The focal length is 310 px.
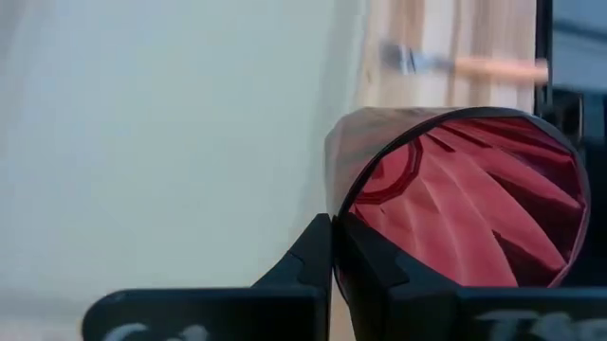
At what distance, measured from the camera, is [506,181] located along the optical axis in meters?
0.13

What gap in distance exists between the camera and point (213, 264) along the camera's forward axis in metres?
0.29

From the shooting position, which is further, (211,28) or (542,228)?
(211,28)

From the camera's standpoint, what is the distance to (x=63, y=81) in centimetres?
29.8

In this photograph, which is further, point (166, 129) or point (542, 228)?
point (166, 129)

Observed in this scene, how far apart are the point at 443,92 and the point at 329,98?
0.426 ft

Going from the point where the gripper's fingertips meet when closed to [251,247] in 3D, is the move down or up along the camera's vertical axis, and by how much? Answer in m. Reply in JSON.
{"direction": "down", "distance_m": 0.052}

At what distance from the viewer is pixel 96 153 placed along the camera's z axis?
293 mm

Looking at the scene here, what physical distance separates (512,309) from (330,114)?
0.30 meters

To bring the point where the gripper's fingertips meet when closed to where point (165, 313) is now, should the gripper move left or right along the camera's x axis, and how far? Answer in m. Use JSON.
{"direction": "left", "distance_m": 0.027}

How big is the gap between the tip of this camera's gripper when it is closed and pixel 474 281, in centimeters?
6.5

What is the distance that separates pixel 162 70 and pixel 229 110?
0.08 meters

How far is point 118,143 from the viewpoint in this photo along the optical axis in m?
0.30

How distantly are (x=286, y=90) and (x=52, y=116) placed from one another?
228 mm

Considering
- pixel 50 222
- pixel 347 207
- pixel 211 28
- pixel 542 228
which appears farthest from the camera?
pixel 211 28

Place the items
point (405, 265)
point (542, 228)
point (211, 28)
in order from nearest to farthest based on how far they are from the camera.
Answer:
point (405, 265), point (542, 228), point (211, 28)

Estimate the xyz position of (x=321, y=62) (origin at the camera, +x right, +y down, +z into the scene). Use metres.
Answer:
(0.017, -0.121, 0.331)

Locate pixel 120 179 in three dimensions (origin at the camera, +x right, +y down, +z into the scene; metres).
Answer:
(-0.177, 0.005, 0.292)

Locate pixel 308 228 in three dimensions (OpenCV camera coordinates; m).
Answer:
(0.001, 0.016, 0.091)

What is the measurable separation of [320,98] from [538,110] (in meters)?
0.25

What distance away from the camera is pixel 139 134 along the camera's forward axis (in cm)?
30.0

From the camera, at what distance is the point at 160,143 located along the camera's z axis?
300 millimetres

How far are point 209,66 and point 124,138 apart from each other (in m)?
0.11

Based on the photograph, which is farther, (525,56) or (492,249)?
(525,56)

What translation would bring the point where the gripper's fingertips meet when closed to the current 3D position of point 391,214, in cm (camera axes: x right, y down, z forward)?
(2.9, 0.0, 3.4)

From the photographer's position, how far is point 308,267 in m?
0.07

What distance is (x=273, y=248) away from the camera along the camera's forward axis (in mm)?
297
